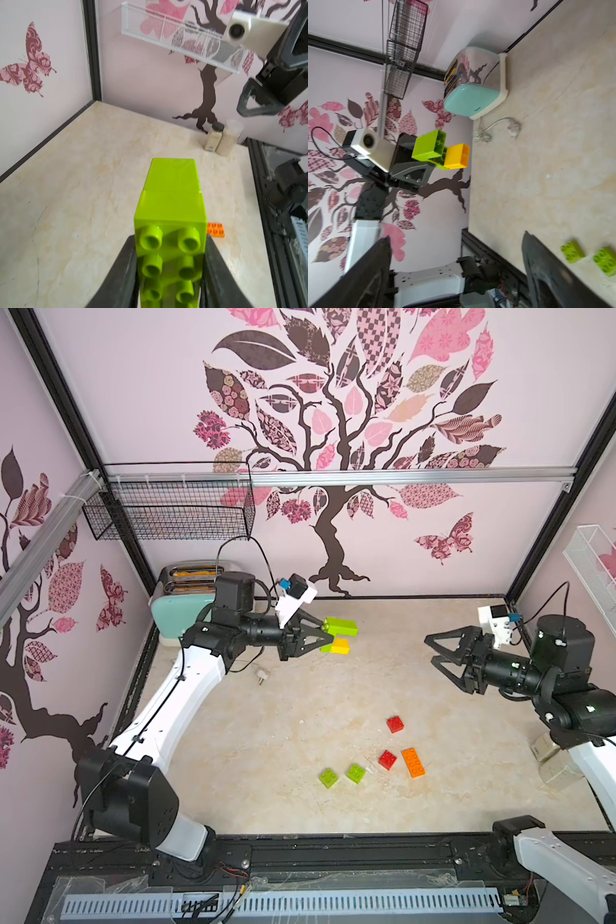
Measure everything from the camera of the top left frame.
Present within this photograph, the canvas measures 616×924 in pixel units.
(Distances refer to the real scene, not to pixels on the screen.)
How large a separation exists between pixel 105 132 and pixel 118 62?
0.992ft

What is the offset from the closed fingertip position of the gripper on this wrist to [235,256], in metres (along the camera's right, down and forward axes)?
(0.193, 0.187, 0.317)

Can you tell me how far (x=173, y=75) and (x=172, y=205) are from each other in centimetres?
70.2

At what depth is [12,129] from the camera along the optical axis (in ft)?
1.67

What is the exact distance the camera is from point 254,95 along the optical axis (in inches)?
10.05

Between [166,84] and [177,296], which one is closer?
[177,296]

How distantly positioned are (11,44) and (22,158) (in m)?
0.29

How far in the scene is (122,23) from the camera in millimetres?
627

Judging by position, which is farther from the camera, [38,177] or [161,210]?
[38,177]

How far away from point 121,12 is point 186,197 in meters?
0.75

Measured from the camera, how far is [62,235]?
1.324 feet

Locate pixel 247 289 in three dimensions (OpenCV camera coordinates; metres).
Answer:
(0.206, 0.277, 0.371)

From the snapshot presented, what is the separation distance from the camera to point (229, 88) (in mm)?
661

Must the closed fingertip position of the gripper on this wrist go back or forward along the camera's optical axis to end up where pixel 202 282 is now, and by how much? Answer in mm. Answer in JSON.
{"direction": "back", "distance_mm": 34}

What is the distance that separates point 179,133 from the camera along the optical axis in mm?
722

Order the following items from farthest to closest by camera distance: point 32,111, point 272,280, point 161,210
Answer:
point 32,111, point 272,280, point 161,210

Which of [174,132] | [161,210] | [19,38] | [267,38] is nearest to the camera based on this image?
[161,210]

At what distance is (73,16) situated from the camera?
1.961ft

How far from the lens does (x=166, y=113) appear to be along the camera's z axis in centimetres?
80.9

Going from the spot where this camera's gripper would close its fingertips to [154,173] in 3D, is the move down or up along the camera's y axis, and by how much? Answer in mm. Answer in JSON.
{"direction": "up", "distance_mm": 36}

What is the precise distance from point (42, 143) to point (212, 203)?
1.900 feet

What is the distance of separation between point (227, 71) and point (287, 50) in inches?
20.85

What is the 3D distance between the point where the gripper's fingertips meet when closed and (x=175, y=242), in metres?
0.02

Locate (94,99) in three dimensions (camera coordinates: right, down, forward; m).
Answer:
(-0.284, -0.245, 0.838)

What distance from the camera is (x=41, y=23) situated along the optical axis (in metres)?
0.50

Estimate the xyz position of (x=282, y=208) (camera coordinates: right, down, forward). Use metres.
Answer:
(0.379, 0.151, 0.485)

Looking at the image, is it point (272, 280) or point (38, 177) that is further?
point (38, 177)
